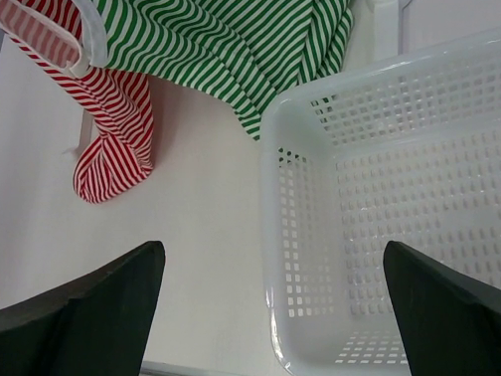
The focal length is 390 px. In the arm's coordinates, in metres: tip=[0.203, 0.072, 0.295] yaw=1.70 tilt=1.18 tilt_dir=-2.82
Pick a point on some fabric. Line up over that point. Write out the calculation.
Fabric: at (239, 29)
Spot straight below the gripper: (392, 284)
Offset right in the picture: about -0.135 m
Offset up in the picture: about 0.288 m
Picture right, in the arm's axes = (cos(yaw), sin(yaw)) = (cos(1.70), sin(1.70)) = (-0.129, 0.992)
Picture up, in the arm's axes = (-sin(yaw), cos(yaw)) = (-0.992, -0.129)
Move = offset right * picture right + offset up * picture up = -0.135 * (-0.129, 0.992) + 0.288 * (-0.992, -0.129) = (-0.268, -0.171) m
New position = tip + move = (0.203, 0.072) + (-0.268, -0.171) = (-0.065, -0.099) m
Distance to move = sqrt((-0.268)^2 + (-0.171)^2) = 0.318 m
Lined up to begin with (within 0.02 m)? 0.318 >= 0.02, so no
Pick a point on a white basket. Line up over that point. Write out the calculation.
White basket: at (448, 149)
Spot straight below the gripper: (392, 284)
Offset right in the picture: about 0.069 m
Offset up in the picture: about 0.135 m
Picture right, in the arm's axes = (cos(yaw), sin(yaw)) = (cos(1.70), sin(1.70)) = (-0.129, 0.992)
Picture up, in the arm's axes = (-sin(yaw), cos(yaw)) = (-0.992, -0.129)
Move = offset right * picture right + offset up * picture up = 0.069 * (-0.129, 0.992) + 0.135 * (-0.992, -0.129) = (-0.143, 0.051) m
New position = tip + move = (0.203, 0.072) + (-0.143, 0.051) = (0.060, 0.123) m
Distance to move = sqrt((-0.143)^2 + 0.051^2) = 0.152 m
Lined up to begin with (within 0.02 m)? 0.152 >= 0.02, so no
